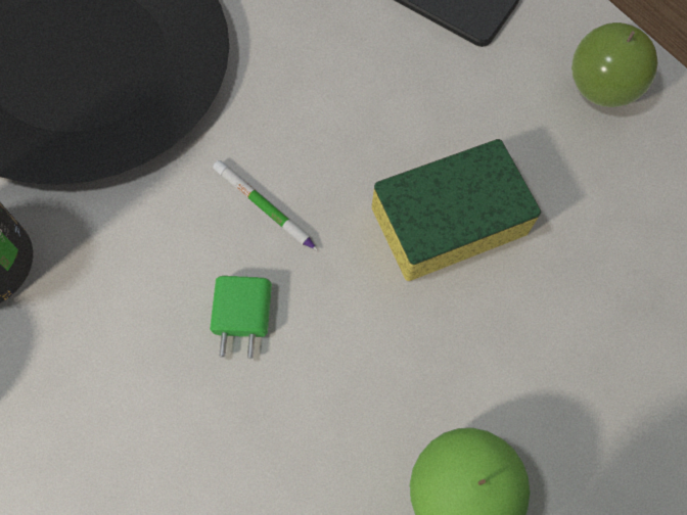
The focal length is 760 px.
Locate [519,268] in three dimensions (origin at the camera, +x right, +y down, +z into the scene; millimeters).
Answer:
(132, 8, 564)

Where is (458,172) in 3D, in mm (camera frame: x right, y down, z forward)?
(84, -62, 548)

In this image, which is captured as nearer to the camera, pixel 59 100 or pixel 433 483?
pixel 433 483

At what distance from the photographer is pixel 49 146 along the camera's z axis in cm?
58.1

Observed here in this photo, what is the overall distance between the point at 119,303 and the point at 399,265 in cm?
20.1

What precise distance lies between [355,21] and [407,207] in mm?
200

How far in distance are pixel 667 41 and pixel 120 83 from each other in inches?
54.38

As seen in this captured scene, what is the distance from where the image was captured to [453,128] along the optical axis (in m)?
0.608

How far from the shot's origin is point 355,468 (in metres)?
0.506

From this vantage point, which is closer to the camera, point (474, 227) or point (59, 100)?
point (474, 227)

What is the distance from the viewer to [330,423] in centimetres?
51.7

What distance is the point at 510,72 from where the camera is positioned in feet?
2.068

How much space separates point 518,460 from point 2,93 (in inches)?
18.46

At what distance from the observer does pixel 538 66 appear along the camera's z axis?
2.077 ft

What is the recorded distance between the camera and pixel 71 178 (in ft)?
1.853

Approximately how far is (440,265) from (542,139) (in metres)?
0.147

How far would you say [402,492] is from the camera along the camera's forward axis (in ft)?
1.645

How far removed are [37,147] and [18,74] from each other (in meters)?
0.074

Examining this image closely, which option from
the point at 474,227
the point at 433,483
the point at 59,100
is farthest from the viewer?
the point at 59,100

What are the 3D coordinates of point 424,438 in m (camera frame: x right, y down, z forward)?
(0.055, 0.123, 0.515)

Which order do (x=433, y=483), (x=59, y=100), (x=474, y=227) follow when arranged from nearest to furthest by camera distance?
(x=433, y=483)
(x=474, y=227)
(x=59, y=100)

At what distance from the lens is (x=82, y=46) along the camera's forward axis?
0.622 m
